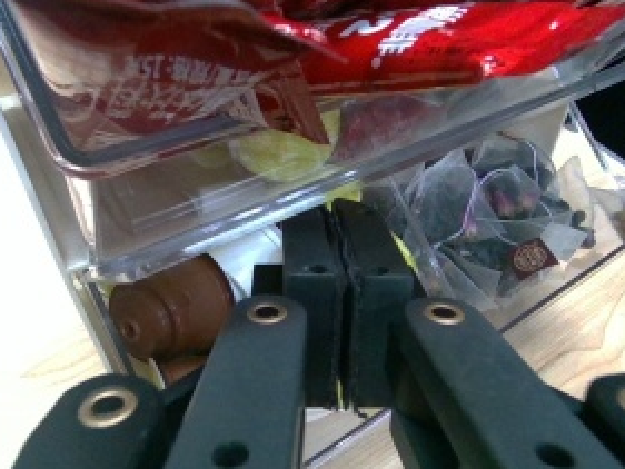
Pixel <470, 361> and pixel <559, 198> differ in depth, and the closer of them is pixel <470, 361>.
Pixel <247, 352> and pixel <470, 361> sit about 1.2 inches from each other.
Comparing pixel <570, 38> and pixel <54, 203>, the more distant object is pixel <54, 203>.
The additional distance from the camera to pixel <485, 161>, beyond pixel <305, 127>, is 7.8 inches.
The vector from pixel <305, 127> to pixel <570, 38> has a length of 1.4 inches.
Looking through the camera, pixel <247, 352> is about 2.7 inches away.
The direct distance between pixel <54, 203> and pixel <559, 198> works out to 9.9 inches.
